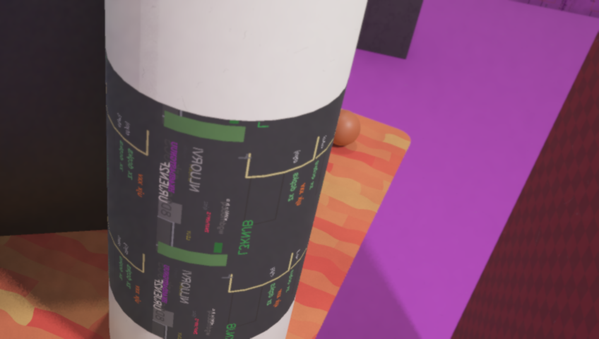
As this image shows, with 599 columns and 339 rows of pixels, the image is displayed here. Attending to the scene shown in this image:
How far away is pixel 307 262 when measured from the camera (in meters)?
0.383

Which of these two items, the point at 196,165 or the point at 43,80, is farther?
the point at 43,80

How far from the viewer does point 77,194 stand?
0.356 m

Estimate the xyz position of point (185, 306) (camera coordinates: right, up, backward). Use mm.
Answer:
(-45, -54, -263)

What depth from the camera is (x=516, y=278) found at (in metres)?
0.934

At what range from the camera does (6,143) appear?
32.5 centimetres

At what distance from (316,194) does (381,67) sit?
2012mm

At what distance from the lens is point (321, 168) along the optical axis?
250 mm

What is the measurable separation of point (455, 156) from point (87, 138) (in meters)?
1.636

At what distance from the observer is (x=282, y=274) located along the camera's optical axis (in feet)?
0.891

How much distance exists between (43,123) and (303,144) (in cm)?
15.9

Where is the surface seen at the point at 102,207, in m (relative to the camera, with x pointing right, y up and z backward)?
(-0.108, -0.021, -0.366)

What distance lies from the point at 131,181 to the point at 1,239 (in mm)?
160

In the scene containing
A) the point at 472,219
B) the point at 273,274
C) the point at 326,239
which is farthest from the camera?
the point at 472,219

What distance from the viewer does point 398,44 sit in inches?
89.25

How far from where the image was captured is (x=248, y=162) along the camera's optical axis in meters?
0.221

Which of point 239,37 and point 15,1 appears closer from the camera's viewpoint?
point 239,37
